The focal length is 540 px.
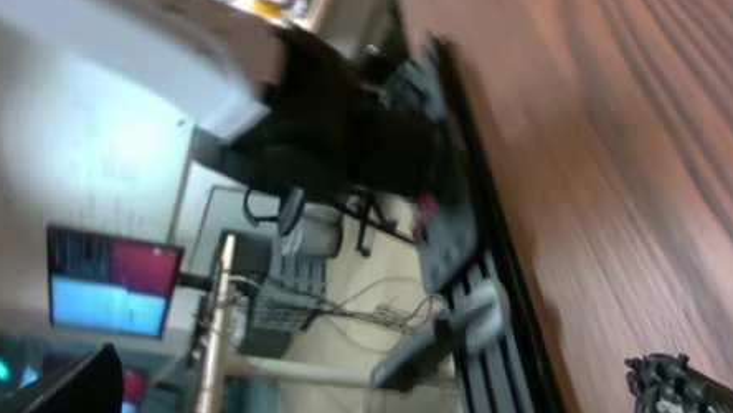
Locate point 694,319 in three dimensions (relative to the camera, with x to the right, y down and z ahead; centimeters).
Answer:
(12.3, 4.2, 19.8)

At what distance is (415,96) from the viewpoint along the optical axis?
1.405 ft

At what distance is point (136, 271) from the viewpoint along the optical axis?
139.3cm

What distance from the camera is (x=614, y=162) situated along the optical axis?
0.828ft

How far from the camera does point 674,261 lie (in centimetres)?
21.1

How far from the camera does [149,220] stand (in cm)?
305.1

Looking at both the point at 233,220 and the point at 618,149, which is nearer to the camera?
the point at 618,149

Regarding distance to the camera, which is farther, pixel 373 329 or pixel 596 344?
pixel 373 329

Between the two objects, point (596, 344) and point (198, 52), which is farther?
point (198, 52)

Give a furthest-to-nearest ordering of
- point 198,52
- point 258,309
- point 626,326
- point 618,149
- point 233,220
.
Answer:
1. point 233,220
2. point 258,309
3. point 198,52
4. point 618,149
5. point 626,326

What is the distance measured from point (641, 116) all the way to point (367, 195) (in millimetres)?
203

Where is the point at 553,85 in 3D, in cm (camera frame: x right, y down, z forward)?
(11.1, -7.2, 31.0)

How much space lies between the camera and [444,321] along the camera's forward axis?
0.969 feet

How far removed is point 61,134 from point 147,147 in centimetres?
39.6

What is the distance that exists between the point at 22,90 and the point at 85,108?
26.7 cm

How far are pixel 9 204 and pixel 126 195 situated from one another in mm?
590

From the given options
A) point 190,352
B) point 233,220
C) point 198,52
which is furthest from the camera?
point 233,220

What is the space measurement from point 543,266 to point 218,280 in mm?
1333

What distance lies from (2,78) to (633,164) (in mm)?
2844

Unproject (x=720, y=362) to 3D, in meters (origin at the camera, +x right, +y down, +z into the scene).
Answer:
(0.125, 0.055, 0.186)

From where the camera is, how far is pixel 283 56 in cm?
31.3

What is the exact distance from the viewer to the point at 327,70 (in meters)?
0.33

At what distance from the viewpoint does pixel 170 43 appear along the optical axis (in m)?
0.27
